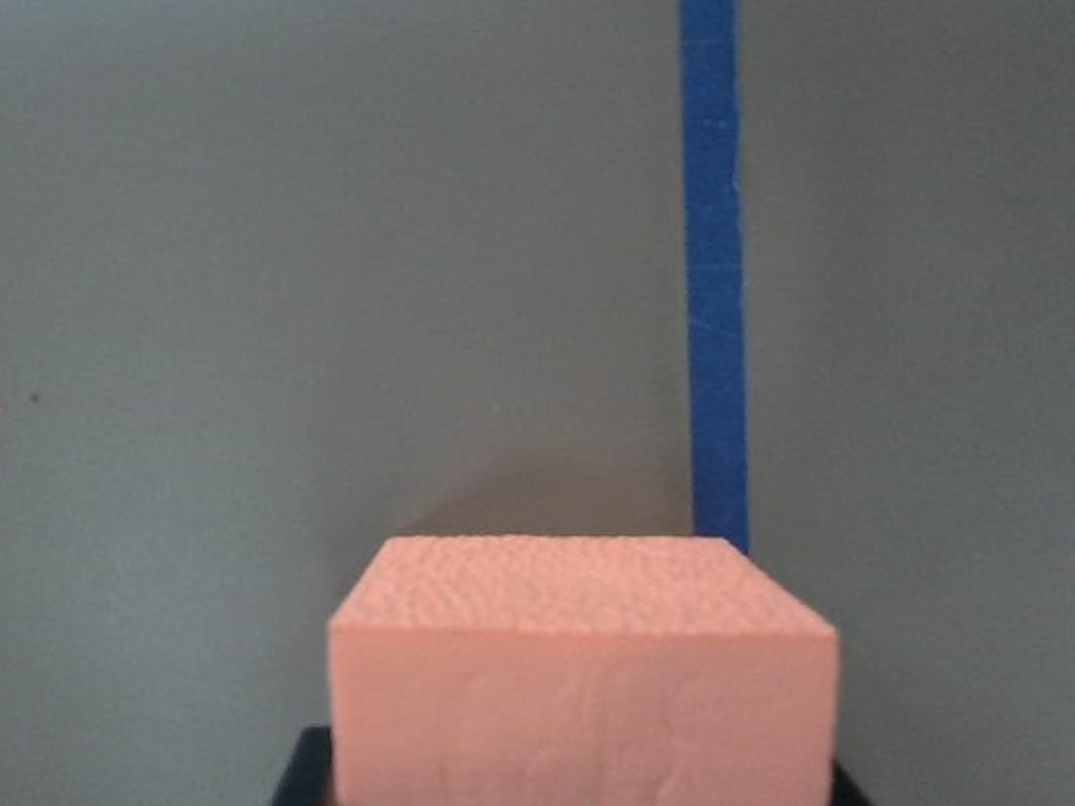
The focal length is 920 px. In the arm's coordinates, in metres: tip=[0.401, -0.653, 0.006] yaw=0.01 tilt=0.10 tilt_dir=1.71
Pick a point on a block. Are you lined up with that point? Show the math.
Block: pixel (582, 716)
Where the gripper would land: (549, 748)
Offset right in the image ~ 0.001 m
Offset up in the image ~ 0.026 m
Image right, in the arm's axes = (cos(yaw), sin(yaw)) = (cos(0.01), sin(0.01)) = (1.000, 0.010)
Image up, in the arm's axes = (-sin(yaw), cos(yaw)) = (-0.010, 1.000)
Move = offset right * image right + offset up * image up = 0.001 * (1.000, 0.010) + 0.026 * (-0.010, 1.000) = (0.001, 0.026) m
Goal = tip + move = (0.401, -0.653) + (0.001, 0.026) = (0.402, -0.627) m
Distance to move = sqrt(0.001**2 + 0.026**2) = 0.026 m
Lined up (within 0.02 m)? 0.026 >= 0.02, so no
